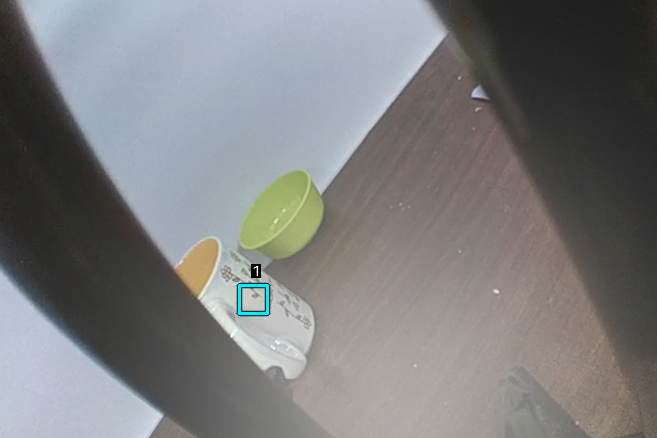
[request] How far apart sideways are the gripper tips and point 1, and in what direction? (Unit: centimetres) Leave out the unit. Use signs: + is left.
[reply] +11.0
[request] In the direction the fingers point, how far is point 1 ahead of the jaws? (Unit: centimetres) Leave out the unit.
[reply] 16.8
